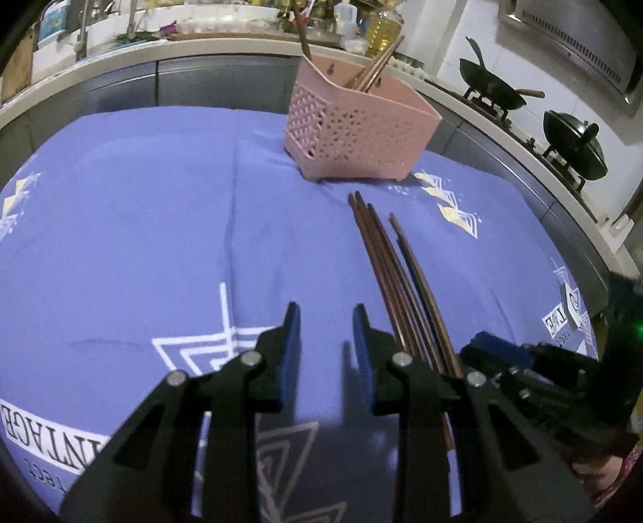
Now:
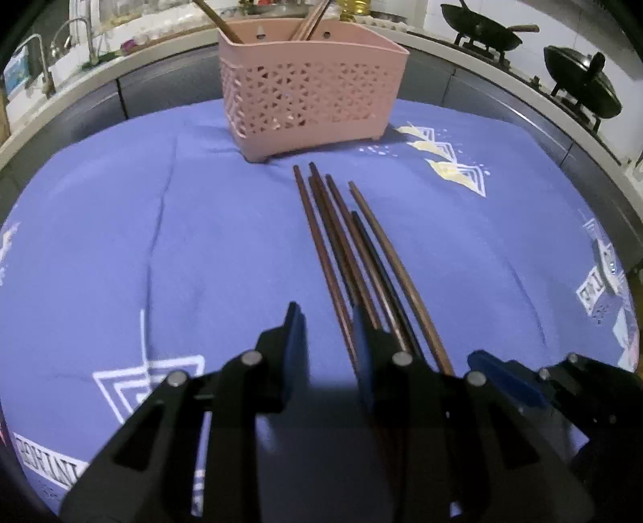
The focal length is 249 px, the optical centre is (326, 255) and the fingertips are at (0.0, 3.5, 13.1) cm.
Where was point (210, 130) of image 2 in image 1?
[264, 141]
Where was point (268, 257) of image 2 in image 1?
[334, 261]
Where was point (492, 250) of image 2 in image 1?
[480, 278]
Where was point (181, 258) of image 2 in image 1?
[261, 247]
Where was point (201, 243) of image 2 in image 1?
[277, 238]
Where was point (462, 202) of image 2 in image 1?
[460, 241]
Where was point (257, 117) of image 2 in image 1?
[327, 146]
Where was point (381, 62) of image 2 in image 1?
[421, 123]
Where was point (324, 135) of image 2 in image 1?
[365, 171]
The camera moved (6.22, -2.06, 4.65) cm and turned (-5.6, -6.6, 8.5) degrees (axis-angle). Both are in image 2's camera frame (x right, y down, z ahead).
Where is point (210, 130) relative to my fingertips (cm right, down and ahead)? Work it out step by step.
Match in image 1: (264, 141)
Lens distortion: too large to triangulate
Estimated depth ~ 22.9 cm
Right of the camera ~ -12.8 cm
Down from the camera ~ -13.8 cm
From the fingertips = (right, down, depth) - fingertips = (-12.8, -13.8, 22.9) - (0.0, 3.5, 13.1) = (-12.8, -17.3, 9.8) cm
Between the fingers? no
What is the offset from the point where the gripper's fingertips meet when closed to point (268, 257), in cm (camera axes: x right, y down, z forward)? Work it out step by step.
Match in image 1: (334, 261)
Lens distortion: small
Corrected for the turn = (334, 261) rotated by (5.6, 6.6, -8.5) degrees = (362, 233)
Disparity in x = 362 - 268 = 94 px
Pixels from centre = 362 - 326 = 36 px
Depth = (focal length * move right - pixels from centre * move ahead) / disparity = (249 * 6.22 - 36 * 4.65) / 94 = (1548.78 - 167.4) / 94 = 1381.38 / 94 = 14.7 cm
Right of the camera = (x - centre x) * depth / focal length = (268 - 326) * 14.7 / 249 = -3.4 cm
Down from the camera = (y - centre y) * depth / focal length = (257 - 255) * 14.7 / 249 = 0.1 cm
From the fingertips = (right, down, depth) - fingertips = (-3.4, 0.1, 14.7) - (0.0, 3.5, 13.1) = (-3.4, -3.4, 1.6) cm
Between the fingers? no
